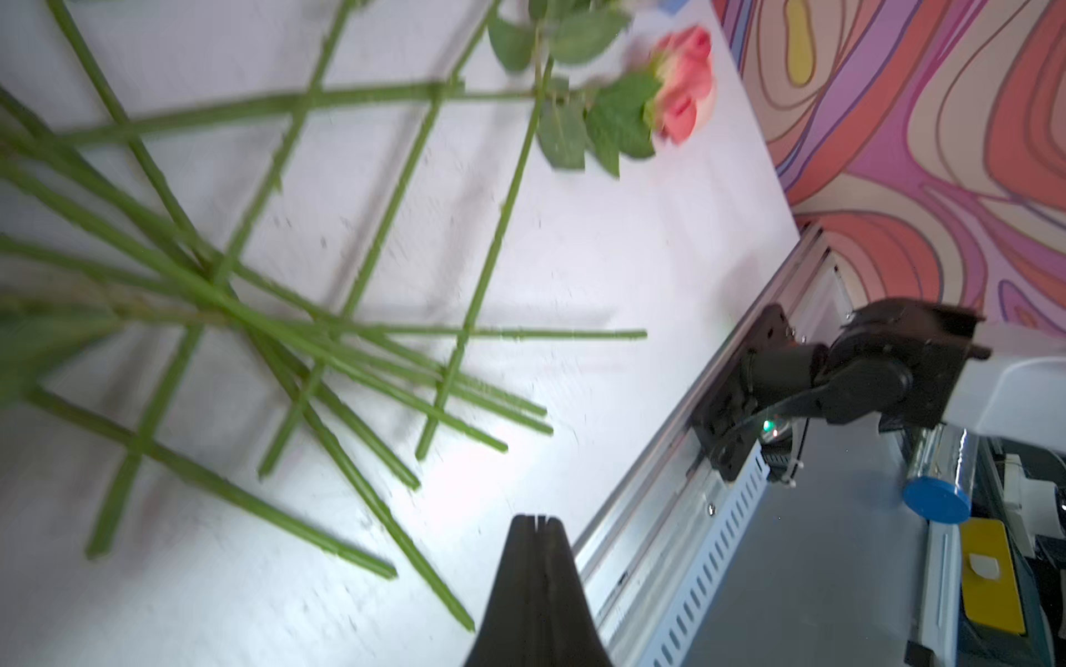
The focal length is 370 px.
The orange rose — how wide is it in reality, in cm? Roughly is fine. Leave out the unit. 4
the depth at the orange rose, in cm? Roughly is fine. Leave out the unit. 30
